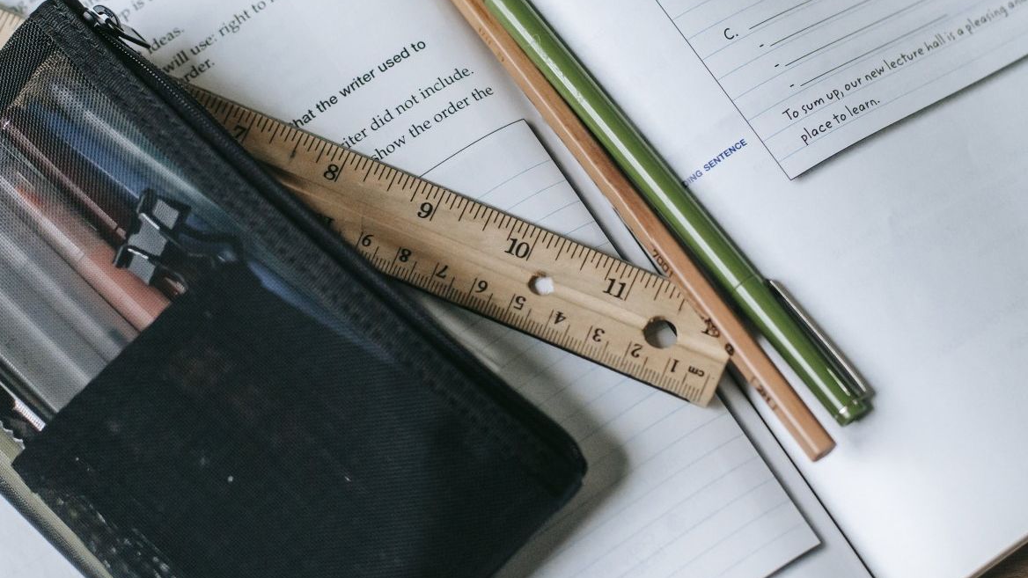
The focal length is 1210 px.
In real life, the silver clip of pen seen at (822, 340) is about 0.04 metres long.
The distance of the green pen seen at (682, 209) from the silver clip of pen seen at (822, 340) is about 0.05 metres.
